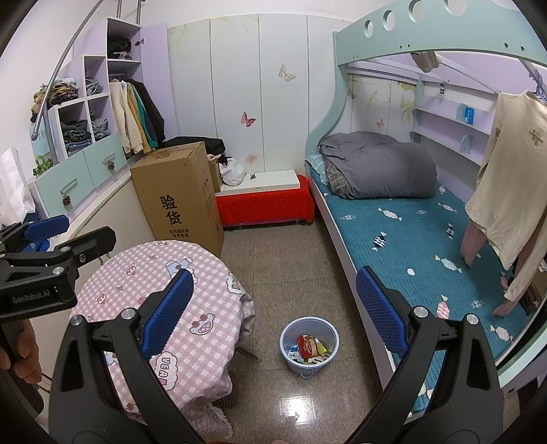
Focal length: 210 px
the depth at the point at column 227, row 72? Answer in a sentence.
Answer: The point at column 227, row 72 lies at roughly 1436 mm from the camera.
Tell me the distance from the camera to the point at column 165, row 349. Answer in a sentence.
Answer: Relative to the camera, the point at column 165, row 349 sits at a depth of 341 mm.
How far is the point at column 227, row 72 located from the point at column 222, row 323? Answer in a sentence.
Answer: distance from the point at column 227, row 72 to the point at column 222, row 323 is roughly 1749 mm
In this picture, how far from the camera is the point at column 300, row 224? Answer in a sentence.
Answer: In this image, the depth of the point at column 300, row 224 is roughly 1876 mm.
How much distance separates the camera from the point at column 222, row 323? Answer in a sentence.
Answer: The point at column 222, row 323 lies at roughly 409 mm from the camera.
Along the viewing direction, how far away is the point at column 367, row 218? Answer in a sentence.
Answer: Relative to the camera, the point at column 367, row 218 sits at a depth of 1173 mm.
